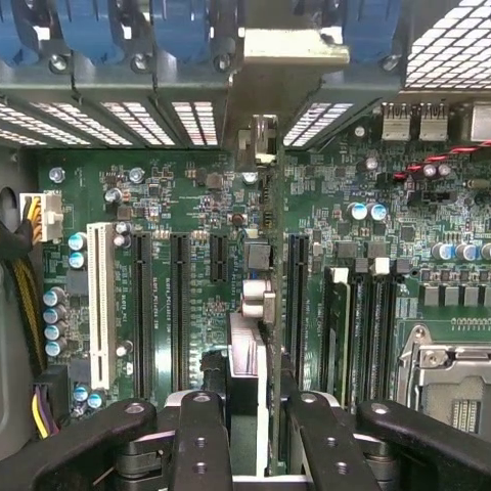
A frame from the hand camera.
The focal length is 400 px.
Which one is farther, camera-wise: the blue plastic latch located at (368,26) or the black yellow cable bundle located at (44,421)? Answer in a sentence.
Between the blue plastic latch located at (368,26) and the black yellow cable bundle located at (44,421), the one lying at greater depth is the black yellow cable bundle.

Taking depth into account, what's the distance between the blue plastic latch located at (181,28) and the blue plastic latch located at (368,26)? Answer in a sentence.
The real-world distance between the blue plastic latch located at (181,28) and the blue plastic latch located at (368,26) is approximately 1.6 in.

